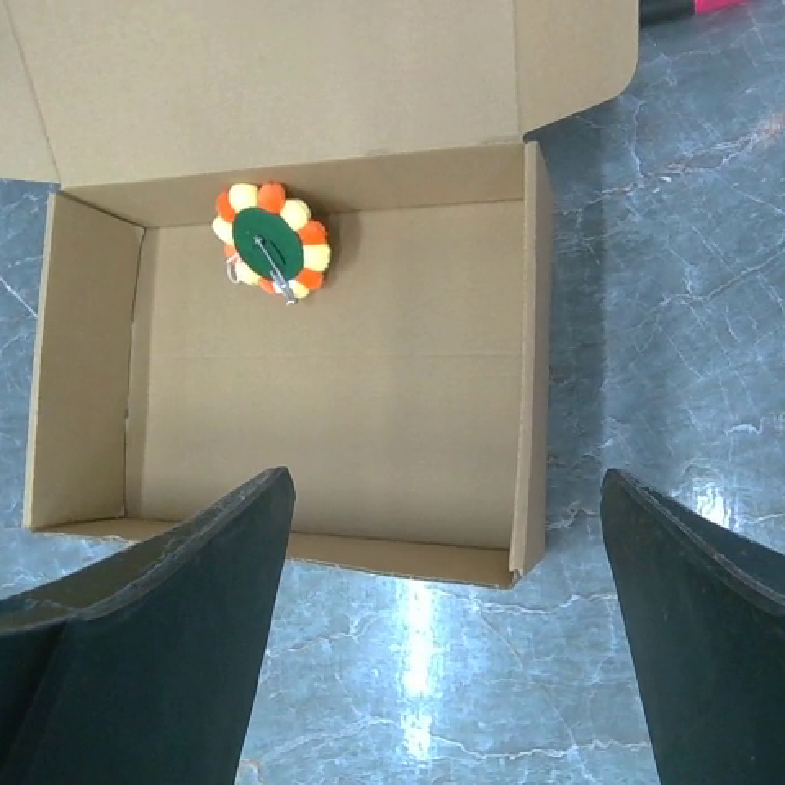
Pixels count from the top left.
Is it wrong to say that the plush toy sits right of the lid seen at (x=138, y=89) from the camera's point of view?
=> No
If the plush toy and the lid were swept rightward together in the camera's view, which of the lid or the plush toy would be at the back, liable to be bumped from behind?
=> The lid
If you swept your eyes up from the bottom edge of the picture, which of the lid or the plush toy would you come to first?
=> The plush toy
